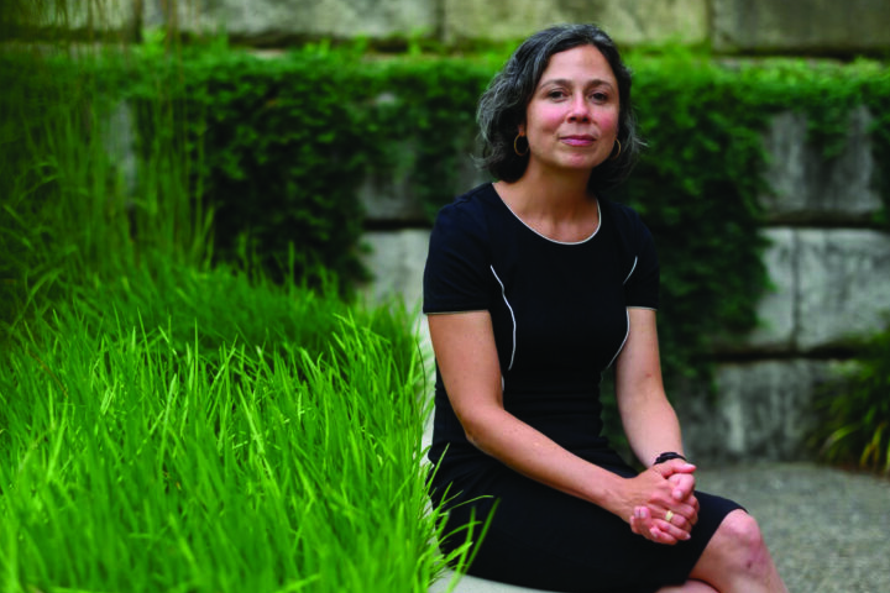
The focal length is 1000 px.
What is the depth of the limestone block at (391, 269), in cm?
421.1
